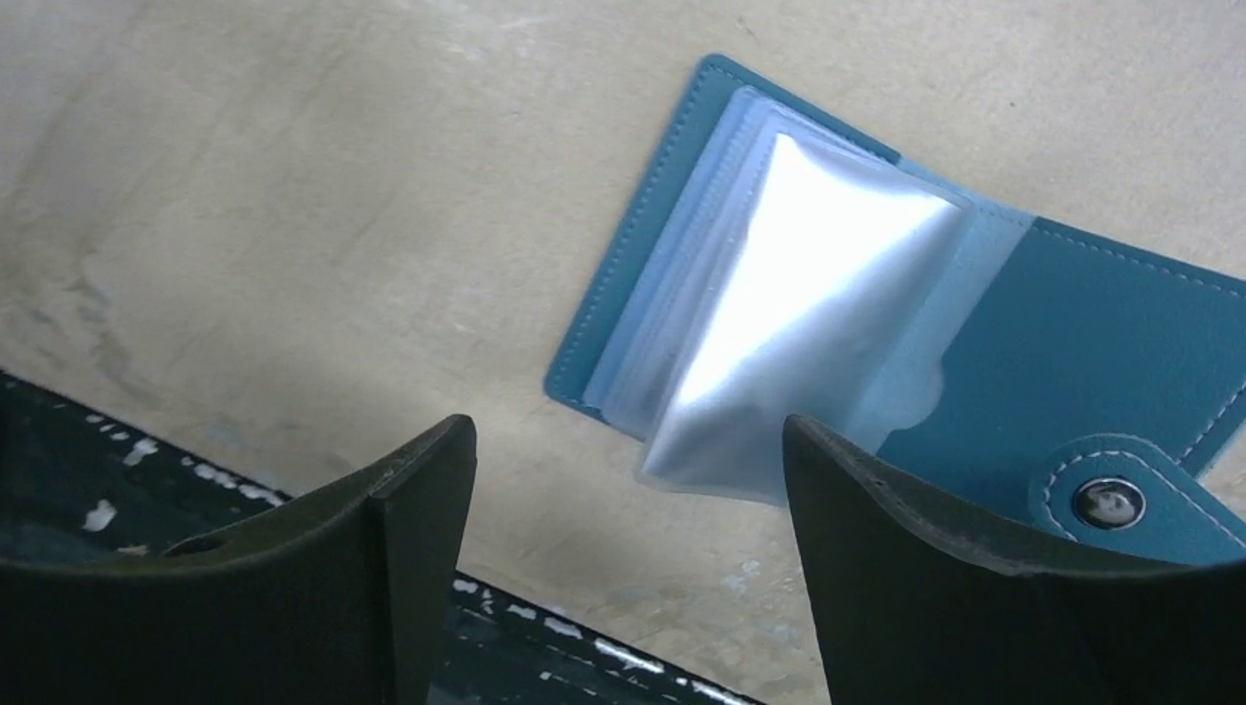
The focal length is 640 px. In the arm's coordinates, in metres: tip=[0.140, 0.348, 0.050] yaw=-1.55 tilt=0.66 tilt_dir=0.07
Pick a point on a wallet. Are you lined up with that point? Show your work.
Wallet: pixel (1083, 375)
Where the gripper would land, going straight down: (633, 394)
Offset right in the image ≈ 0.095 m
Offset up in the image ≈ 0.016 m
Image right, in the arm's axes = (cos(yaw), sin(yaw)) = (cos(-1.55), sin(-1.55)) = (0.021, -1.000)
Image up, in the arm's axes = (-sin(yaw), cos(yaw)) = (1.000, 0.021)
Move = offset right * image right + offset up * image up = 0.095 * (0.021, -1.000) + 0.016 * (1.000, 0.021) = (0.018, -0.095) m
Goal = tip + move = (0.140, 0.348) + (0.018, -0.095) = (0.158, 0.253) m
Length of the move = sqrt(0.018^2 + (-0.095)^2) = 0.097 m
Lined up (within 0.02 m)? 0.097 >= 0.02, so no
